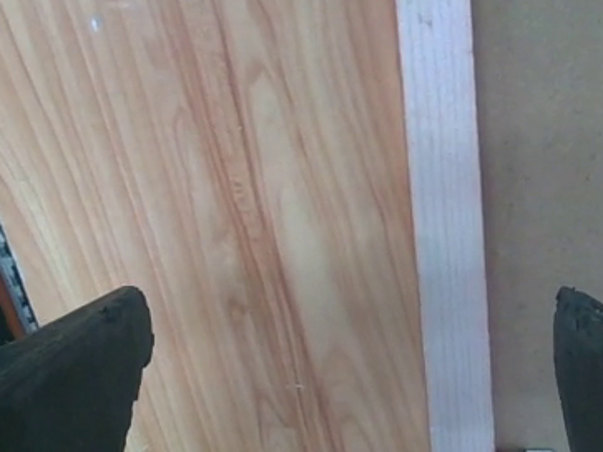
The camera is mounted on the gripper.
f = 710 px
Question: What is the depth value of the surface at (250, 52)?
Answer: approx. 173 mm

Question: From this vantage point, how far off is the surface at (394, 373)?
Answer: approx. 193 mm

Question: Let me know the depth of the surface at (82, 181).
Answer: approx. 187 mm

